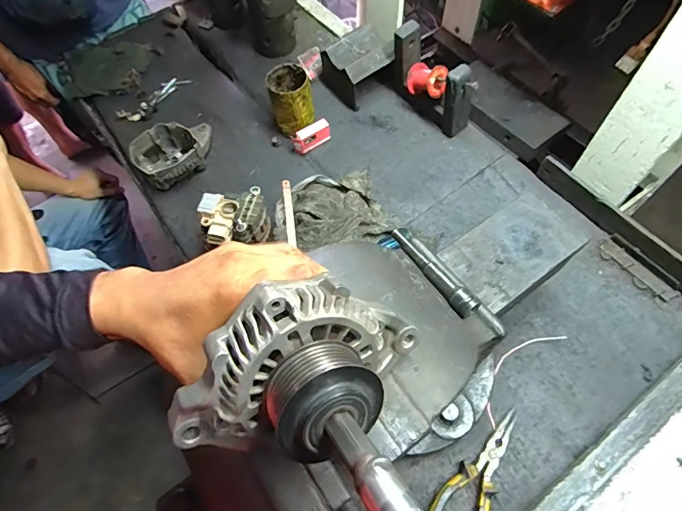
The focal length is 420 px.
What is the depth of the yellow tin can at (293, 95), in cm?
79.2
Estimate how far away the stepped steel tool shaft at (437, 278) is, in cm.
45.7
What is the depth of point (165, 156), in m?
0.764
